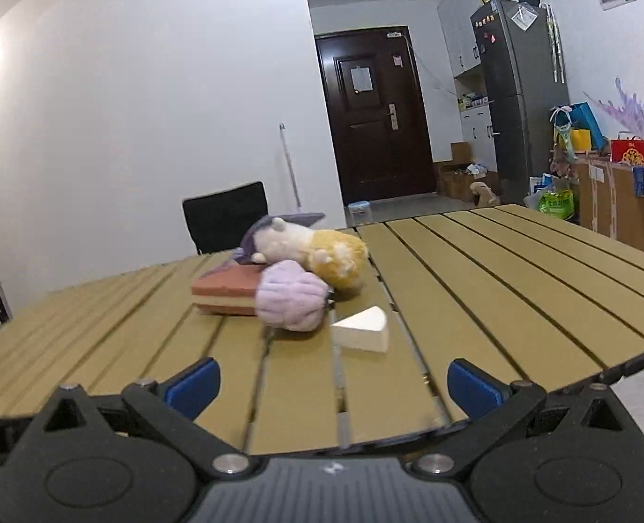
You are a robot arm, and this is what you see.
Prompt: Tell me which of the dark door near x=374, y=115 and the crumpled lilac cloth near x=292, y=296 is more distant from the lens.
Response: The dark door.

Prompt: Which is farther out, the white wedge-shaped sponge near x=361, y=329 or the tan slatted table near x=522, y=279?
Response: The tan slatted table.

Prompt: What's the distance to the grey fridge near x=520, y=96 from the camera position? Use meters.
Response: 2.07 meters.

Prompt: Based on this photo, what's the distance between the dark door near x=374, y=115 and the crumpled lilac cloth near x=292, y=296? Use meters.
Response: 3.96 meters.

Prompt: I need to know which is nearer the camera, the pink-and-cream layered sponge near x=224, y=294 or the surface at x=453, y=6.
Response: The pink-and-cream layered sponge near x=224, y=294.

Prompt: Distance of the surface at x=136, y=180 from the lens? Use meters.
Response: 1.78 meters.

